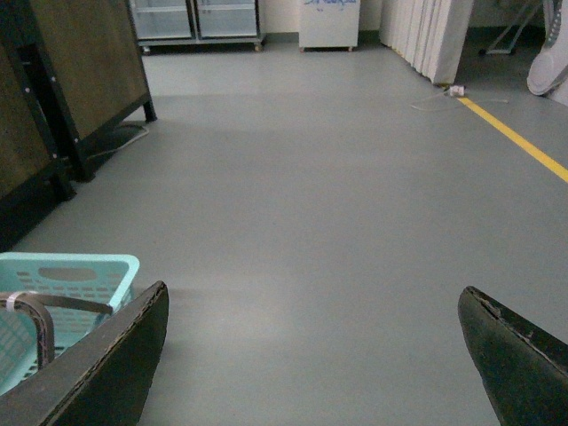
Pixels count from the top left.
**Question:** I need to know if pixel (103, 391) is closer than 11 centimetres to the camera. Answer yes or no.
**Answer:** yes

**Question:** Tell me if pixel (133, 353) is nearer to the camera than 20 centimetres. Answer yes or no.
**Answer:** yes

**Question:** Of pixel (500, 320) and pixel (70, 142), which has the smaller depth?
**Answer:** pixel (500, 320)

